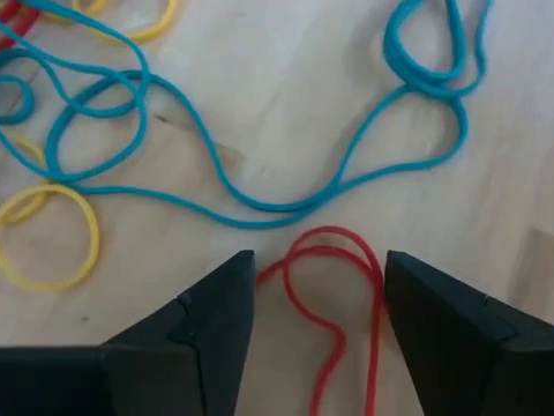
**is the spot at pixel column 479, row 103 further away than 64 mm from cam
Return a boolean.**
True

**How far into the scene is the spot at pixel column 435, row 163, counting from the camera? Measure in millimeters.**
About 116 mm

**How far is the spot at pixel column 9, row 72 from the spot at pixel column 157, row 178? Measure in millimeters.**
About 61 mm

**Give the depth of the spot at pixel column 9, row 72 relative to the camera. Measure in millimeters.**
About 124 mm

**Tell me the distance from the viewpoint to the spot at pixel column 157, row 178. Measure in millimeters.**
About 118 mm

